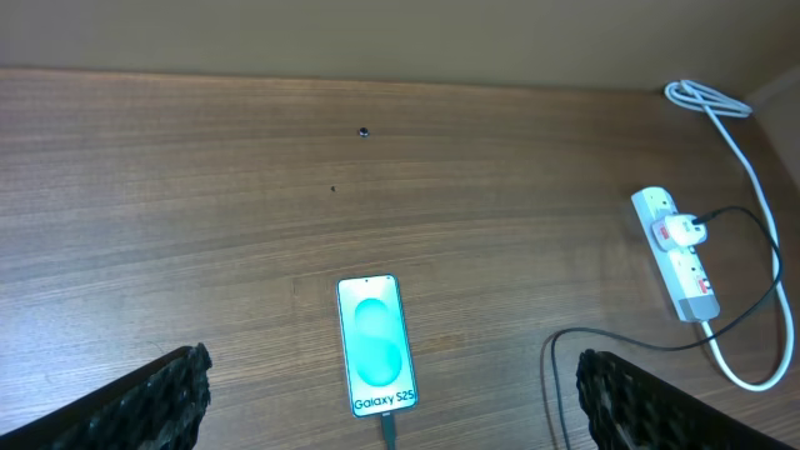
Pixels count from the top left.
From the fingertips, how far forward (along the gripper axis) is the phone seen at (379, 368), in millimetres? Roughly 250 millimetres ahead of the tips.
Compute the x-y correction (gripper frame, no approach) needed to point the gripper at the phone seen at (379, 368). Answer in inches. Move the gripper 0.9 inches to the left and 10.0 inches down.
